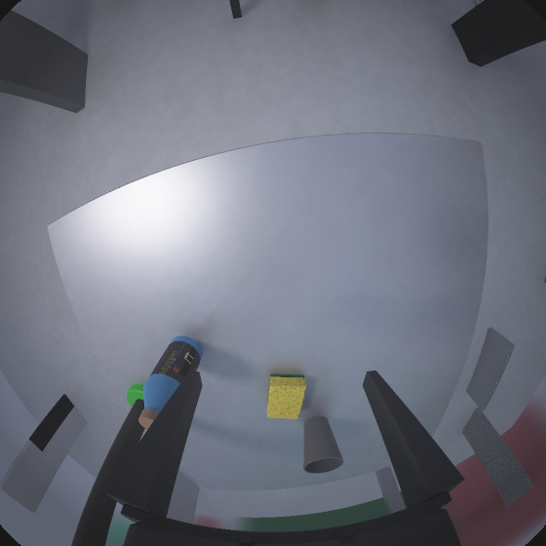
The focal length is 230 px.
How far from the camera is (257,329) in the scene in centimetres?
32.9

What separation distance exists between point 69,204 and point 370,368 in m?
1.571

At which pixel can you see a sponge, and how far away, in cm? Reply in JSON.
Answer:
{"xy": [286, 396], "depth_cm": 33.5}

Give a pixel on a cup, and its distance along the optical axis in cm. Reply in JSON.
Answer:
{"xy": [320, 447], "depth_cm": 31.8}

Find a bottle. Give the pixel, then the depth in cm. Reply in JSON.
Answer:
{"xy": [169, 375], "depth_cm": 24.7}

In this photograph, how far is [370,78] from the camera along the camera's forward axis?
776 millimetres

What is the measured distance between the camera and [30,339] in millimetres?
1242

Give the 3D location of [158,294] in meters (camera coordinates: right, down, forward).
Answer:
(-0.169, 0.032, 0.312)

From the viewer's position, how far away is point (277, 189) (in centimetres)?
27.1

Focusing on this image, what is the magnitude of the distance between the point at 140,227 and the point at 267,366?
0.284 m

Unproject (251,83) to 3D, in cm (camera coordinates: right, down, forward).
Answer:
(-9.9, -85.9, 79.8)

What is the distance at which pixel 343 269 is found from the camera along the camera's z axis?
0.303 meters

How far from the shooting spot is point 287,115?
2.799 feet

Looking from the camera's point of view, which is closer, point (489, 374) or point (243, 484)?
point (243, 484)

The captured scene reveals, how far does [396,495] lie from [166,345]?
2673mm

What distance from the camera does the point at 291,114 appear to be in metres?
0.852

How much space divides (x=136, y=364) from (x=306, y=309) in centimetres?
32.3

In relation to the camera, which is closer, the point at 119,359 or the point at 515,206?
the point at 119,359

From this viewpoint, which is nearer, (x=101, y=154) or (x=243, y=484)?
(x=243, y=484)

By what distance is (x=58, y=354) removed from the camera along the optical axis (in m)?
1.267
